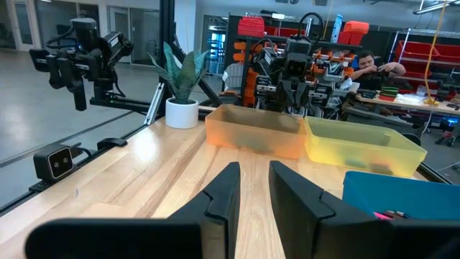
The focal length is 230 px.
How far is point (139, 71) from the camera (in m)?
5.005
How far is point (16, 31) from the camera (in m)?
4.304
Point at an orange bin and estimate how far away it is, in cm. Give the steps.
Location: (262, 132)
Endpoints: (205, 121), (304, 139)
Apparent size = √((304 - 205)² + (139 - 121)²) = 101 px
Physical size ≈ 24.3 cm
Depth = focal length × physical size / apparent size = 230 × 24.3 / 101 = 55.3 cm
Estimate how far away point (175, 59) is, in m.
0.718
